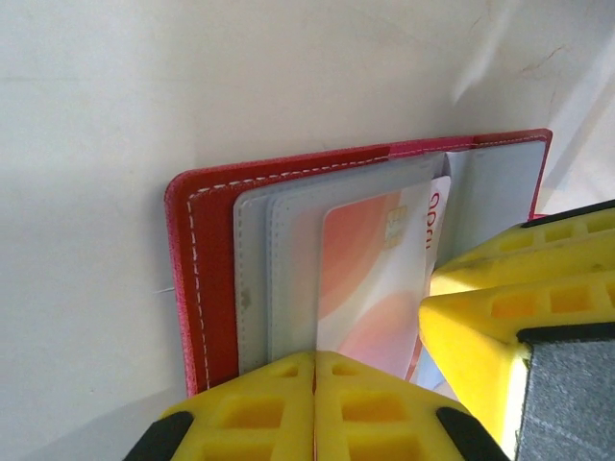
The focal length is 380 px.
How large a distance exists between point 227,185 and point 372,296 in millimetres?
54

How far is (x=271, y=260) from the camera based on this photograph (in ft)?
0.250

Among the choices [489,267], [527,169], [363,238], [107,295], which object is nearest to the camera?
[107,295]

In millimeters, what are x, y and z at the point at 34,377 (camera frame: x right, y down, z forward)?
(-44, 24, 60)

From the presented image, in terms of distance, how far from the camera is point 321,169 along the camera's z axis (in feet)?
0.271

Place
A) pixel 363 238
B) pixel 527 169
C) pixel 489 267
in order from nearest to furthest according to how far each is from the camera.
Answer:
pixel 363 238 < pixel 489 267 < pixel 527 169

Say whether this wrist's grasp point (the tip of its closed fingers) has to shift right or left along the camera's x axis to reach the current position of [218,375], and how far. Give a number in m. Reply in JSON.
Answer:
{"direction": "left", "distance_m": 0.020}

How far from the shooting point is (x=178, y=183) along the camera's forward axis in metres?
0.062

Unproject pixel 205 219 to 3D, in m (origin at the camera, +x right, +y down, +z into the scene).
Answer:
(-0.018, -0.002, 0.066)

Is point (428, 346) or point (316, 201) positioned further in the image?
point (428, 346)

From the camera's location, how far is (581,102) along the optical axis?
185 millimetres

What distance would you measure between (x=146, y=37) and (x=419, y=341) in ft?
0.385

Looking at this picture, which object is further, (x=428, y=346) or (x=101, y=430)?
(x=428, y=346)

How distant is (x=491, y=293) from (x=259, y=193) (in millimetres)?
67

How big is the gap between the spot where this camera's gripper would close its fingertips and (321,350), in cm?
0.5

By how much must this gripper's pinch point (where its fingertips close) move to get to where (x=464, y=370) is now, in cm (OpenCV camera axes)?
(3.8, 0.1, 0.2)

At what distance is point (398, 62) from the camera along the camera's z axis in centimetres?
9.3

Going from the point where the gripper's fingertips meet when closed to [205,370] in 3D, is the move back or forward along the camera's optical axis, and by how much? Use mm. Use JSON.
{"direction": "back", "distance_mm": 19}

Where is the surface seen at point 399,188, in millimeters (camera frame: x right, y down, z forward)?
(23, -11, 97)

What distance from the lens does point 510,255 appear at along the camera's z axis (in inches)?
4.45

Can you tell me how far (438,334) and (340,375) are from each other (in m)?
0.039

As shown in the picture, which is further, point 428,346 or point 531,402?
point 428,346

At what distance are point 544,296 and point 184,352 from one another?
0.082m

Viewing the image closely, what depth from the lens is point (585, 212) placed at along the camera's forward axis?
11.7cm

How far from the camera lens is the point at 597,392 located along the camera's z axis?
0.072 metres

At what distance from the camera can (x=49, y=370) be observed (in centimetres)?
6.2

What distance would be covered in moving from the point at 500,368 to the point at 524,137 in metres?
0.103
